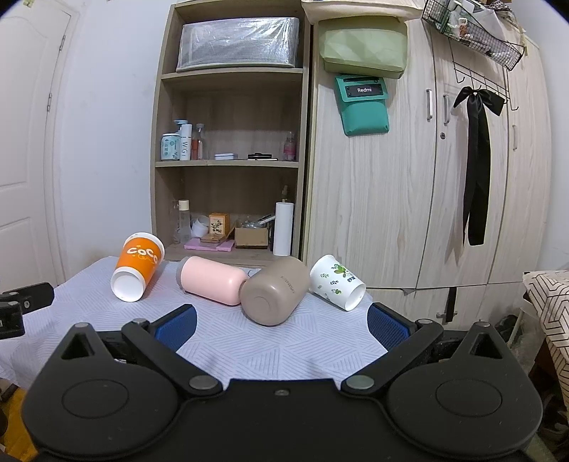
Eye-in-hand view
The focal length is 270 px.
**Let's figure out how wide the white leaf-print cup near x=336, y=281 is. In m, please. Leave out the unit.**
0.063

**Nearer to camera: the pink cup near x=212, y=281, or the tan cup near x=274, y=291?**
tan cup

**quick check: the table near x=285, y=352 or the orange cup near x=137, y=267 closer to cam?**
table

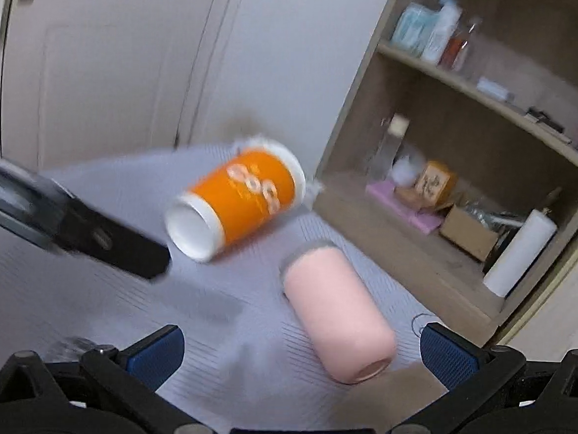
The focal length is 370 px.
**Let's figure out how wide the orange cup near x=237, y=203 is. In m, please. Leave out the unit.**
0.074

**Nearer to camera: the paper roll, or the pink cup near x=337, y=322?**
pink cup

